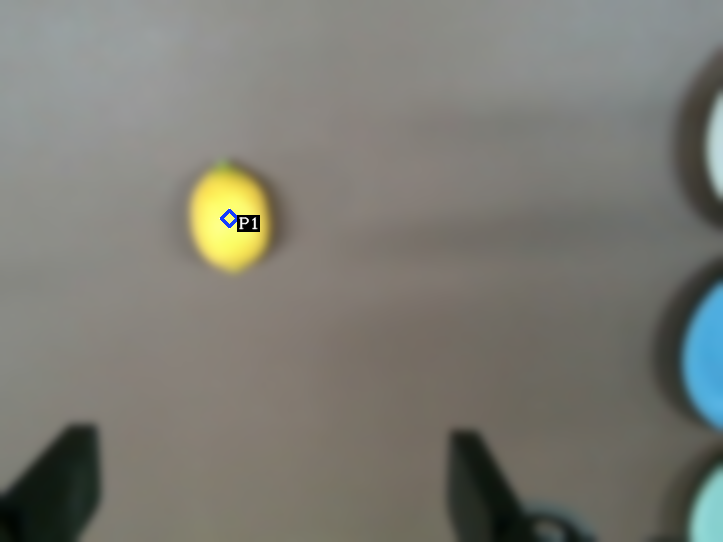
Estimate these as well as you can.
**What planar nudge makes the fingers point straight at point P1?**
Needs 5.4 cm to the left and 4.9 cm up to point at point P1.

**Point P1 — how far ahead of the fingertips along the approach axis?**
Looks like 30.7 cm.

